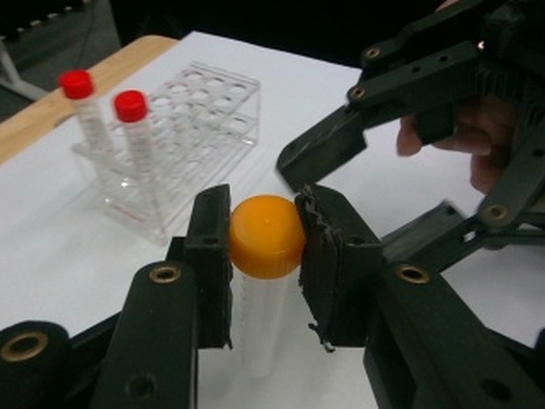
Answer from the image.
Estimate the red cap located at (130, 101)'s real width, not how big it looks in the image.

1.8 centimeters

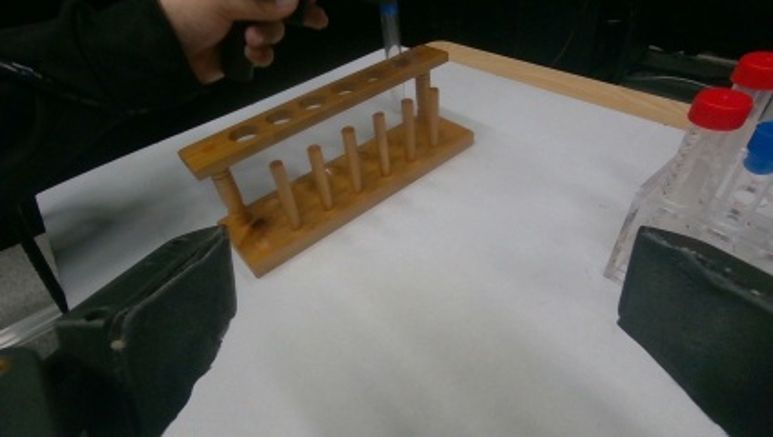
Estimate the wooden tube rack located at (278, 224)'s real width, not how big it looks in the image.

10.4 centimeters

